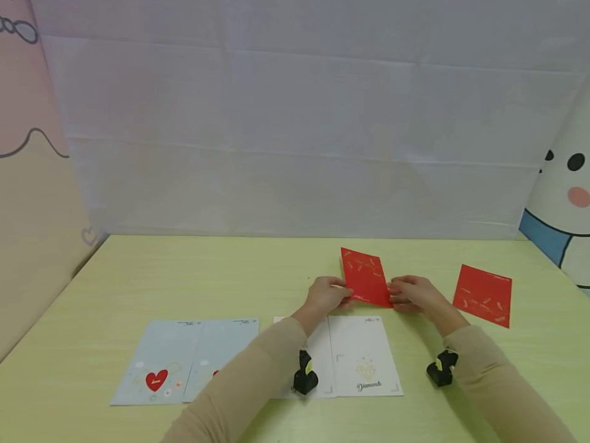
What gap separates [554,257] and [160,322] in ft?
2.617

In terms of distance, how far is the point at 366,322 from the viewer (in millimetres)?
514

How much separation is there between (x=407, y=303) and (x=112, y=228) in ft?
2.101

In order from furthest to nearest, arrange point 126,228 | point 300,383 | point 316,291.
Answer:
point 126,228 → point 316,291 → point 300,383

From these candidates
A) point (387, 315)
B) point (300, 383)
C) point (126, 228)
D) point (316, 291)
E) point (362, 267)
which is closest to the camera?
point (300, 383)

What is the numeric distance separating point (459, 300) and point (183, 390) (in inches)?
19.28

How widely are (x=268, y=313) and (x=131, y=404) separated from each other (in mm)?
231

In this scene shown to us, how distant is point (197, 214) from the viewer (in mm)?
634

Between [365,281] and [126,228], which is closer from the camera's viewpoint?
[365,281]

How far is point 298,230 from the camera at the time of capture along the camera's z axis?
2.093ft

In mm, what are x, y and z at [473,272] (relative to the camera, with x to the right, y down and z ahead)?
(364, 115, 605)

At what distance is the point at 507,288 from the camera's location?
573 mm

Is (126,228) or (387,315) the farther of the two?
(126,228)

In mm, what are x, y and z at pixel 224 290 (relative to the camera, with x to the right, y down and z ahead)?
(-130, 142, 561)

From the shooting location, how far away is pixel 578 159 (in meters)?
0.579

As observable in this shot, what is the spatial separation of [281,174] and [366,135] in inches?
7.20

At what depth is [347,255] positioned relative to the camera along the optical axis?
1.986 ft

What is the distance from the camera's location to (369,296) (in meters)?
0.538

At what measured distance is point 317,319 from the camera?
436 millimetres

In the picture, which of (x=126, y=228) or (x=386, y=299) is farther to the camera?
(x=126, y=228)

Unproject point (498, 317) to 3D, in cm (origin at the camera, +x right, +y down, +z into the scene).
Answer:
(35.9, 18.7, 52.2)

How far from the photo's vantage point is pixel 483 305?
0.542 m

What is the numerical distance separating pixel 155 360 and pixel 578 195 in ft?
2.724
